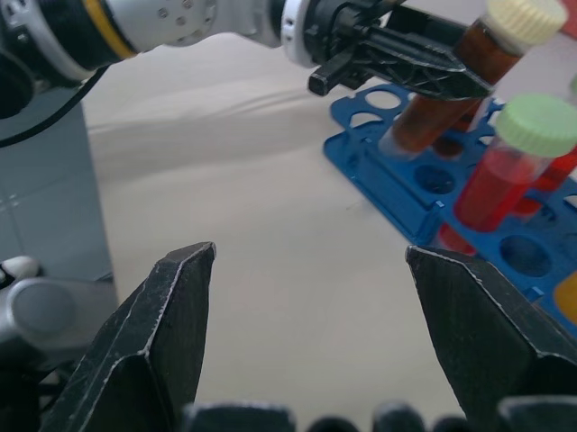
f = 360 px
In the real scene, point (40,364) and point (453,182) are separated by 41.1 cm, point to point.
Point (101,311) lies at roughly 40.6 cm from the camera.
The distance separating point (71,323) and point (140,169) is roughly 20.6 cm.
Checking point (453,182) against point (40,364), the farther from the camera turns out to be point (40,364).
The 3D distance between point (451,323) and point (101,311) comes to 41.9 cm.
